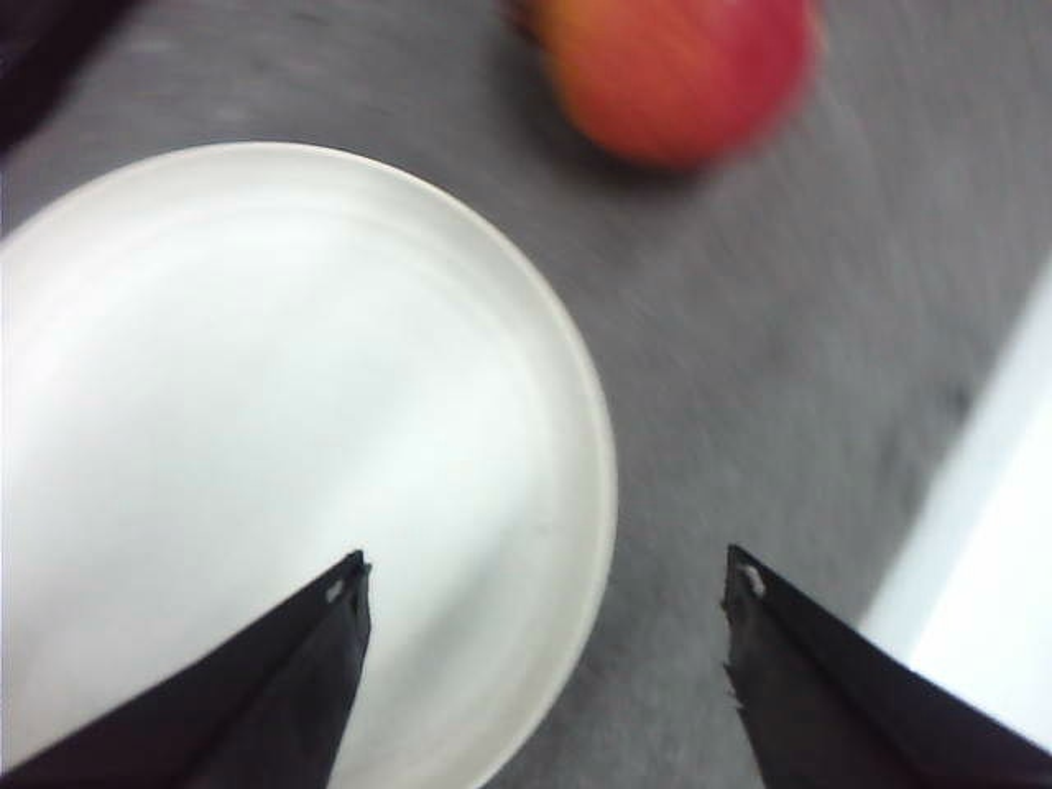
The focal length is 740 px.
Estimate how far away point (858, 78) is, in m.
0.265
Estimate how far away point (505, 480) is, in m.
0.231
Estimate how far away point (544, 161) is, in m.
0.258
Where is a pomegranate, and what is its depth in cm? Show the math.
Pixel: (678, 74)
Edge pixels: (553, 87), (804, 87)
Size in pixels = 804 - 553 = 251 px
Real size ≈ 7.3 cm
Depth = focal length · real size / size in pixels = 740 · 7.3 / 251 = 21.5 cm
